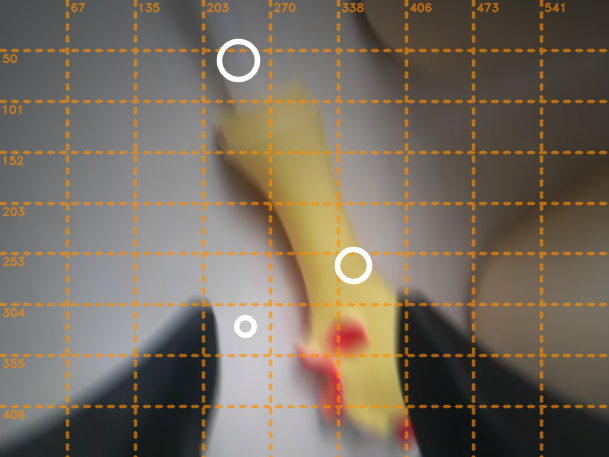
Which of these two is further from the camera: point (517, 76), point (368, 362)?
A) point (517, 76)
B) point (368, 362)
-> A
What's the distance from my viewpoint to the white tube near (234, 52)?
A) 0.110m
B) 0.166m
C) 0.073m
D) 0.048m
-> B
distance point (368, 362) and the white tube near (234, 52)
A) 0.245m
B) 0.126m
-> B
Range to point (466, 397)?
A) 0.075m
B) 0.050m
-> A
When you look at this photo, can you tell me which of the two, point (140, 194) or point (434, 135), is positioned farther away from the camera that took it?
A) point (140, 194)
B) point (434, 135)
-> B
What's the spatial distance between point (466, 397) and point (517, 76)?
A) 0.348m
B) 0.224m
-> B
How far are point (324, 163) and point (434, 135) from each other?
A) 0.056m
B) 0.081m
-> B
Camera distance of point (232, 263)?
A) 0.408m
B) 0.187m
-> B
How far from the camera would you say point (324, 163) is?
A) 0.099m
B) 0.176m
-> B
